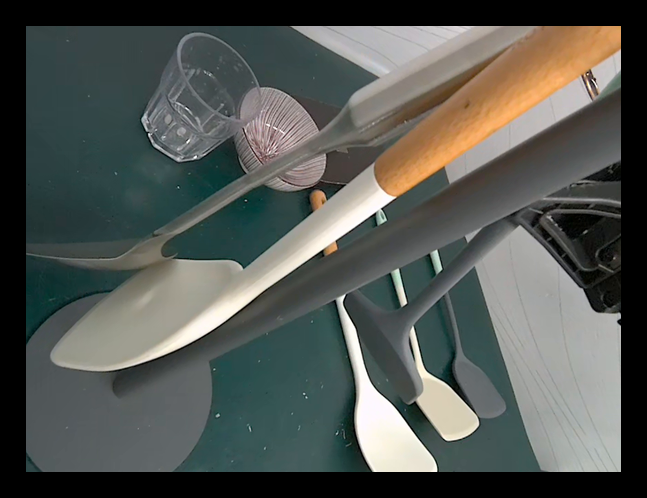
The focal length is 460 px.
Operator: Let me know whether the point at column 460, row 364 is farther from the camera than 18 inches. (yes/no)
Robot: Yes.
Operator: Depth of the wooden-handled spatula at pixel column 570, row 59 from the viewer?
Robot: 4.6 inches.
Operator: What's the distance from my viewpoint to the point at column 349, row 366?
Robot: 20.8 inches.
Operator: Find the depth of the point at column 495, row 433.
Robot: 27.0 inches.
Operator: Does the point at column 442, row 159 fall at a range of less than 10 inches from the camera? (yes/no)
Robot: Yes.
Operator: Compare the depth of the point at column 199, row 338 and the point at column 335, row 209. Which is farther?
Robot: The point at column 199, row 338.
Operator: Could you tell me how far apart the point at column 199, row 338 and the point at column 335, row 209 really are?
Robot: 5.3 inches.
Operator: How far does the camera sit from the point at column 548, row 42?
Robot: 4.7 inches.
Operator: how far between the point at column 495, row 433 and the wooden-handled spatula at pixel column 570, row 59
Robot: 26.9 inches.
